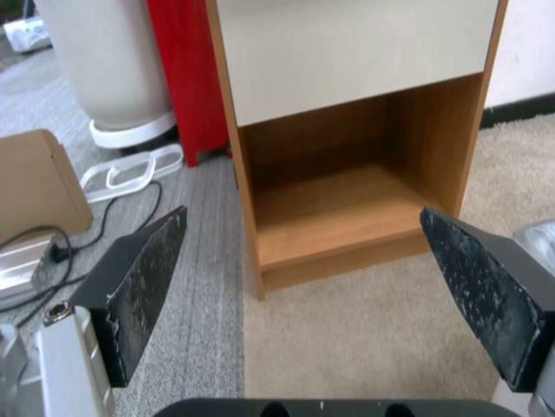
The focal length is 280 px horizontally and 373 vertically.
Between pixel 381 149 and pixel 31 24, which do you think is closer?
pixel 381 149

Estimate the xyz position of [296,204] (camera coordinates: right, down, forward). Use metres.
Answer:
(0.040, -0.007, 0.623)

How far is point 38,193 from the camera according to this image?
2.339 feet

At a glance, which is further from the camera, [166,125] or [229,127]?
[166,125]

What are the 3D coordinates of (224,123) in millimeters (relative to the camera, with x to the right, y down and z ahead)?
(-172, -205, 912)

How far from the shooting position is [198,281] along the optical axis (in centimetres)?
60.9

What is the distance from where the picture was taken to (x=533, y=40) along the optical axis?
77.8cm

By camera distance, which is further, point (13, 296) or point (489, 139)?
point (489, 139)

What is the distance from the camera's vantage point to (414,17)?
1.198ft

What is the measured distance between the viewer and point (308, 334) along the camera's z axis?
0.495 meters

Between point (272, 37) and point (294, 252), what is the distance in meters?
0.286

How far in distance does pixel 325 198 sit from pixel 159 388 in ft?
1.372

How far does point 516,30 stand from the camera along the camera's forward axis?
2.486 feet

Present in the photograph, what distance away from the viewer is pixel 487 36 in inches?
15.12

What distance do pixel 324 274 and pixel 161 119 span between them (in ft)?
2.421

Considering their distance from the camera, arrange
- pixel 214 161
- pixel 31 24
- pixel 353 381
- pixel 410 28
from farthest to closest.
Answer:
pixel 31 24 > pixel 214 161 > pixel 353 381 > pixel 410 28

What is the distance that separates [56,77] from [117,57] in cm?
175.4

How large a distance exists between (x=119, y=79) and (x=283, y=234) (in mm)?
682

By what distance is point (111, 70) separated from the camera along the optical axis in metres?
0.858

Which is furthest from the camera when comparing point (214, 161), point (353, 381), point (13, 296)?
point (214, 161)

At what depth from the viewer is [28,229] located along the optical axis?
737 mm

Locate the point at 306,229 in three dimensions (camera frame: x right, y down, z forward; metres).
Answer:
(0.057, 0.031, 0.566)

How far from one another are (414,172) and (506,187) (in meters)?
0.251
